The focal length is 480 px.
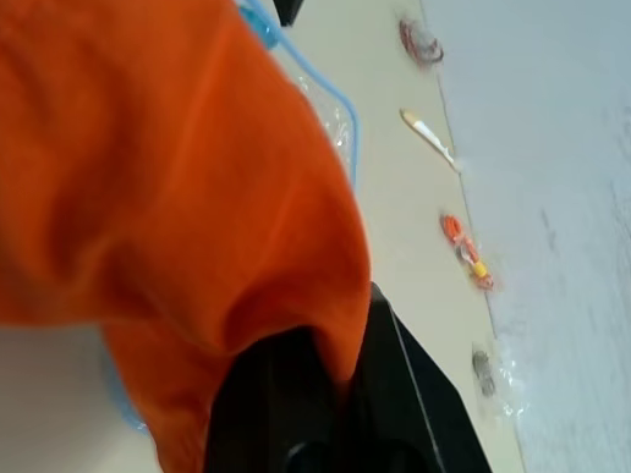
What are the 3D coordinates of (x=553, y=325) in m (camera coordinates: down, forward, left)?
(0.125, 0.683, -0.331)

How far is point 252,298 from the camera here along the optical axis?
6.3 centimetres

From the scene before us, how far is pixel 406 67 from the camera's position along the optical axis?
2.171 feet

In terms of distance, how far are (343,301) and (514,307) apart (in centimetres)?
71.2

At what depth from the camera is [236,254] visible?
6.2cm

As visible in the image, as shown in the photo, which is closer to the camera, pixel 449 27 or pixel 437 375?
pixel 437 375

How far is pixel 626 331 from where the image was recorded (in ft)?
2.101

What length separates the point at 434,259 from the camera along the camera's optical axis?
1.848 feet

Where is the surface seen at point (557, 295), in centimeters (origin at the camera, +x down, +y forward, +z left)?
(8.2, 68.2, -33.4)

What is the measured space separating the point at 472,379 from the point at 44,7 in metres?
0.575

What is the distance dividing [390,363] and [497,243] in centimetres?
70.9

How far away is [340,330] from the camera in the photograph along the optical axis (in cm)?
6.3

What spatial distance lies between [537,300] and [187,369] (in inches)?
27.96

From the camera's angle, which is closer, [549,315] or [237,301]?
[237,301]

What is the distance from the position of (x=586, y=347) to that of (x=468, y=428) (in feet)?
2.315

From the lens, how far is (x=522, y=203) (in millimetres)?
706

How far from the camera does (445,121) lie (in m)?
0.743

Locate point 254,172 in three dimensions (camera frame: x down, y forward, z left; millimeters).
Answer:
(-8, 64, 8)

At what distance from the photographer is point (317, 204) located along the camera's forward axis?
0.212ft

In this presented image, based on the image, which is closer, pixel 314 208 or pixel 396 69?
pixel 314 208
